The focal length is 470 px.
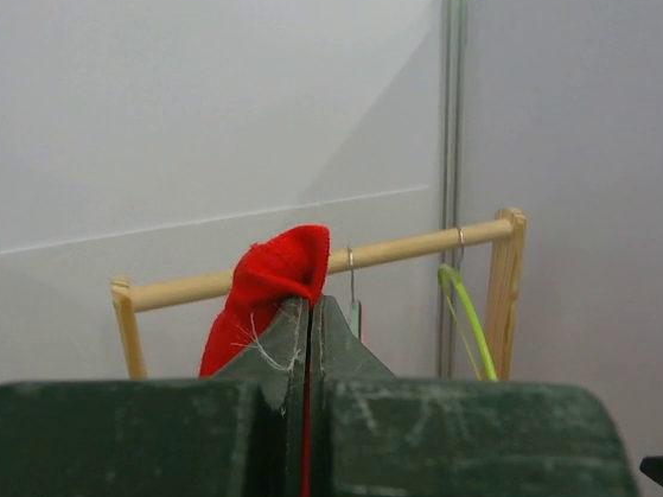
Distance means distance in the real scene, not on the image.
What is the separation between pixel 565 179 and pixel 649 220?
0.139 metres

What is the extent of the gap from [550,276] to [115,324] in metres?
0.720

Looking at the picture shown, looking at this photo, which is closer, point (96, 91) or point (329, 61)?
point (96, 91)

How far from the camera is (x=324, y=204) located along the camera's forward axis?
820 mm

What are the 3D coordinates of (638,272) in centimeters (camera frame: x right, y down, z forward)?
(45.4, 3.5, 69.8)

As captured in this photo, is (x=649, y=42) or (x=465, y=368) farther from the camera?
(x=465, y=368)

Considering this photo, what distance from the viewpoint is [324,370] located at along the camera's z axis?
0.274 ft

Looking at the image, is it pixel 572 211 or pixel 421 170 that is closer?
pixel 572 211

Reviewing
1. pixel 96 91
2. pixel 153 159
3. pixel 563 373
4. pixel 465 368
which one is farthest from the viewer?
pixel 465 368

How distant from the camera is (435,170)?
0.939m

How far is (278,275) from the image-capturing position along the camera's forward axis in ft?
0.443

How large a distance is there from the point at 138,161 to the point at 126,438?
0.680m

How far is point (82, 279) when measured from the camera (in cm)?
63.7

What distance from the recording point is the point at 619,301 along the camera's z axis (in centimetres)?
73.0

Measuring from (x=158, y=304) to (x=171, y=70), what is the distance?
0.353 meters

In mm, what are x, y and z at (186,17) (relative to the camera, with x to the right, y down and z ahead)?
(-201, -322, 636)

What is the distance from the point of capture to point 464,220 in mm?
963

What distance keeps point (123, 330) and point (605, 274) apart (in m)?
0.700

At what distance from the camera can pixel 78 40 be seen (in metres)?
0.575

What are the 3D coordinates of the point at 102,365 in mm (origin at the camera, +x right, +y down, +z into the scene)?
(-342, 175, 677)

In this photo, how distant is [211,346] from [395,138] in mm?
777

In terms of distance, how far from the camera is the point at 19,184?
1.890 feet

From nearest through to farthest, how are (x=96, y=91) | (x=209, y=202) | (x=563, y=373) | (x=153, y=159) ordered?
(x=96, y=91) → (x=153, y=159) → (x=209, y=202) → (x=563, y=373)
